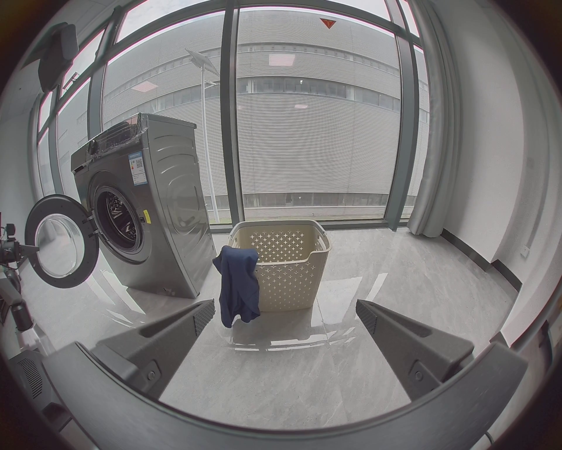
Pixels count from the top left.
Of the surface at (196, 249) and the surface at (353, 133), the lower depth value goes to the surface at (196, 249).
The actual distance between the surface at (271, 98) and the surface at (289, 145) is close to 39cm.
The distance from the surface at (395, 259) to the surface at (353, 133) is 104cm.
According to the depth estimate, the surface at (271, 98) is 92cm from the camera.
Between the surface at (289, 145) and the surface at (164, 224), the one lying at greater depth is the surface at (289, 145).
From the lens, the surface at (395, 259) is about 93cm away.
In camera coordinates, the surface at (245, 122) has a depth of 99cm.
